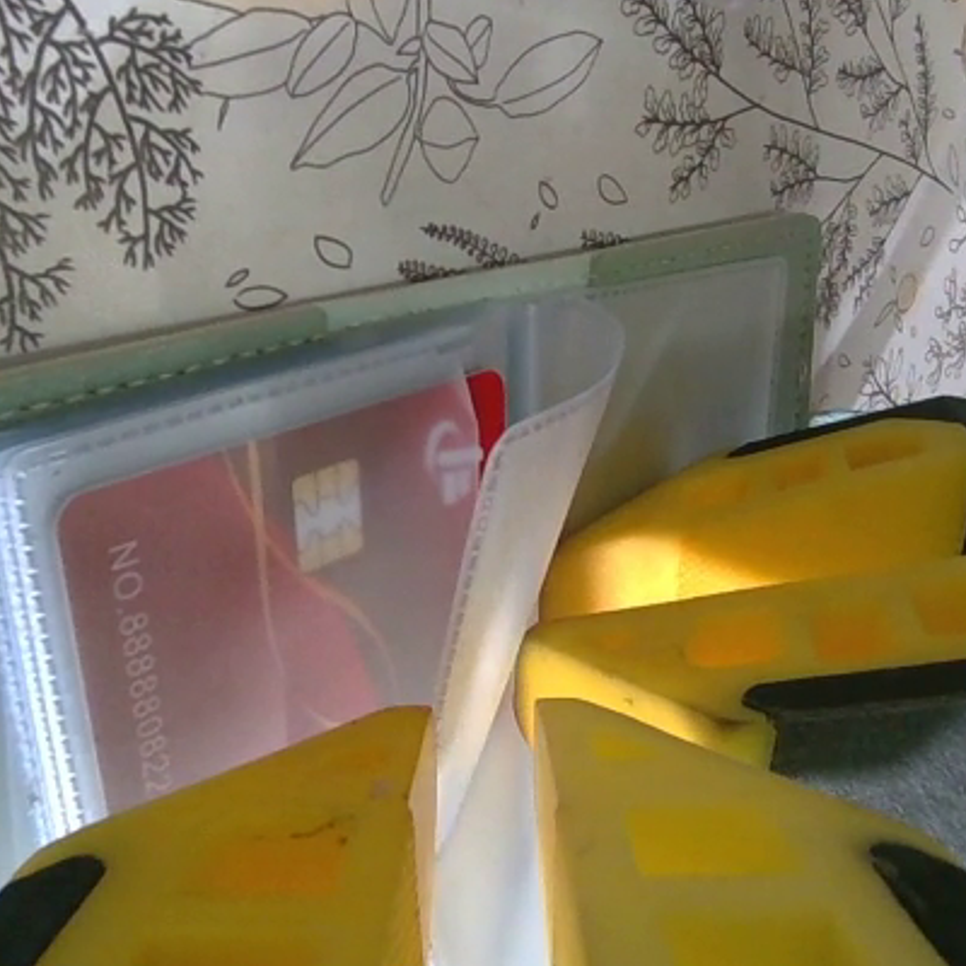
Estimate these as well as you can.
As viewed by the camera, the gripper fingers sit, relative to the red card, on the right.
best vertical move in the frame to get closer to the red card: up
